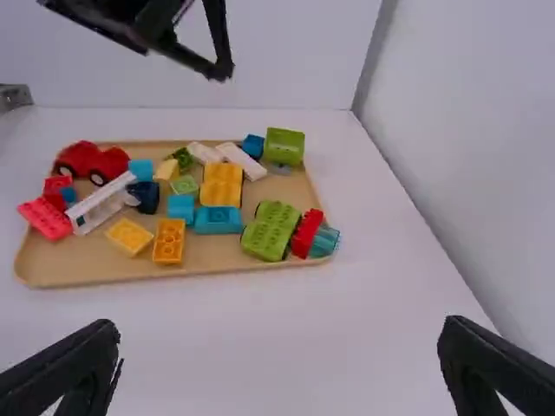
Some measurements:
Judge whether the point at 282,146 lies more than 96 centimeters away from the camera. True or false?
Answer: false
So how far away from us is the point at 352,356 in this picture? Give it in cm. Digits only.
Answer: 36.4
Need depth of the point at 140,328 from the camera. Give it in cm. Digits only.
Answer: 35.4
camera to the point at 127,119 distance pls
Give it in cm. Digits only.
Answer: 62.6
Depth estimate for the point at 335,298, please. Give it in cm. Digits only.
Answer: 41.2
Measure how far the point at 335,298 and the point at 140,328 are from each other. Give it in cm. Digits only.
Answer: 22.1
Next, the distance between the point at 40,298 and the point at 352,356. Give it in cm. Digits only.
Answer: 34.1
